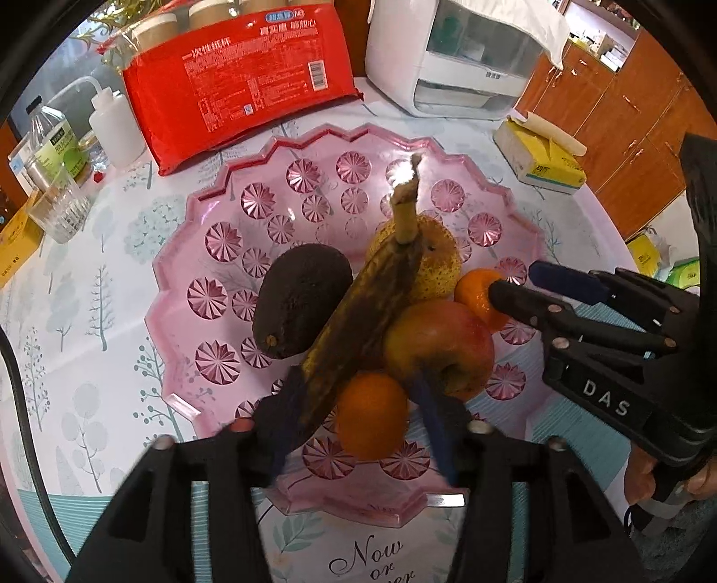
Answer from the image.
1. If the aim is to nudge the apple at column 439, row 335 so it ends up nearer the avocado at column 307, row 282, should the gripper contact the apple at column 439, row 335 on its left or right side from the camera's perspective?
Right
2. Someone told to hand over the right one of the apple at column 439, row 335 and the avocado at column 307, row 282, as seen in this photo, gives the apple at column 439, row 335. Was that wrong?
No
